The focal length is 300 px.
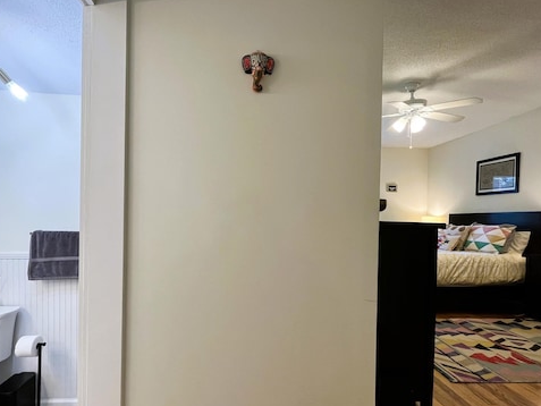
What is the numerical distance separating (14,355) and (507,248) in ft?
16.8

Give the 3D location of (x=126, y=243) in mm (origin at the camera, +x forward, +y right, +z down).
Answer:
(1233, -618, 174)

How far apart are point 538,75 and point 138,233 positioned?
3686mm

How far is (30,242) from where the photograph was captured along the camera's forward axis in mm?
2061

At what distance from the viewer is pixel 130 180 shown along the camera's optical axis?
1.26 meters

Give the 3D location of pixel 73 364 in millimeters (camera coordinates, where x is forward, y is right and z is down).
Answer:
(2067, -1471, 1204)

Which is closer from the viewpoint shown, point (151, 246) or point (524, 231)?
point (151, 246)

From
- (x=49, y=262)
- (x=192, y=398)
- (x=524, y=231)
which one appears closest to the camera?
(x=192, y=398)

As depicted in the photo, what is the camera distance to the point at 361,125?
137 centimetres

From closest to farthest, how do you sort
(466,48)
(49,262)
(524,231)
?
(49,262), (466,48), (524,231)

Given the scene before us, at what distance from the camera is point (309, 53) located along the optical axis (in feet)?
4.50

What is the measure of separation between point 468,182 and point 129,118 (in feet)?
17.5

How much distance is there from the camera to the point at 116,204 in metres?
1.22

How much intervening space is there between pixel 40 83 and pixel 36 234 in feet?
3.50

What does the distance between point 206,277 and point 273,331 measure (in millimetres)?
382

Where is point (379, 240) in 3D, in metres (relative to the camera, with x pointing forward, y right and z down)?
(1.48, 0.53, 0.19)

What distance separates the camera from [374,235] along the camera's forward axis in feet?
4.44

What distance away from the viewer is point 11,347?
2008mm

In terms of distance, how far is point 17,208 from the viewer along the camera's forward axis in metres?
2.13

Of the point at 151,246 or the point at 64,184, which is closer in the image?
the point at 151,246

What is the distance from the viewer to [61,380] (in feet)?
6.73

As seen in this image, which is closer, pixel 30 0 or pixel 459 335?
pixel 30 0

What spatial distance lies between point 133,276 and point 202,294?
306 millimetres
